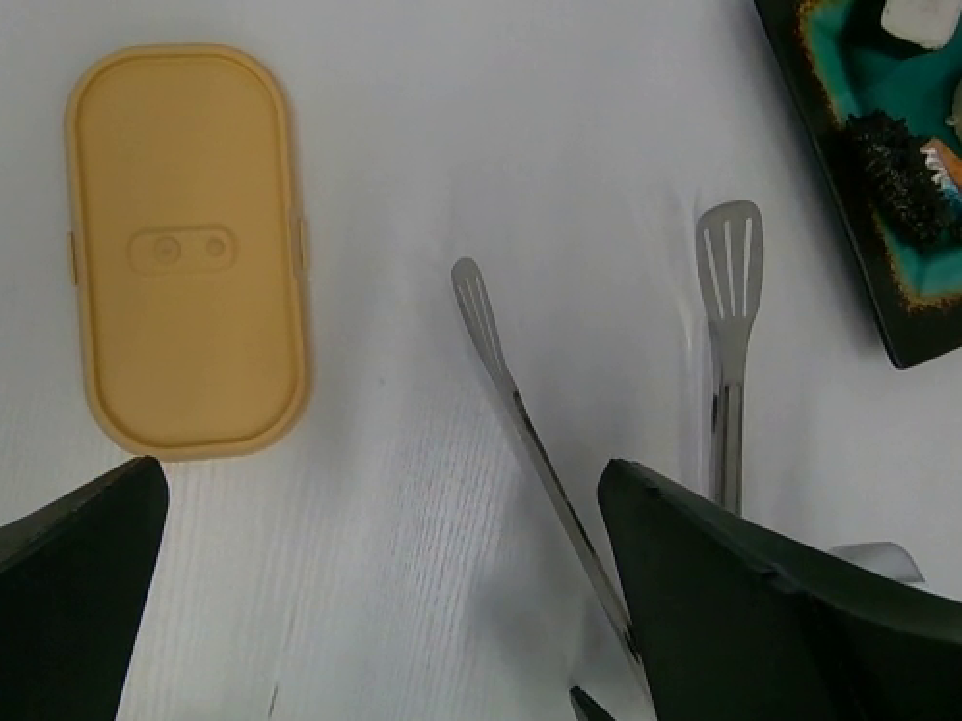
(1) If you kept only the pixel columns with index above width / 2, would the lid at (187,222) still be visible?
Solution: no
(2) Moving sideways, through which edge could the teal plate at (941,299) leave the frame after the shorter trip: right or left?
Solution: right
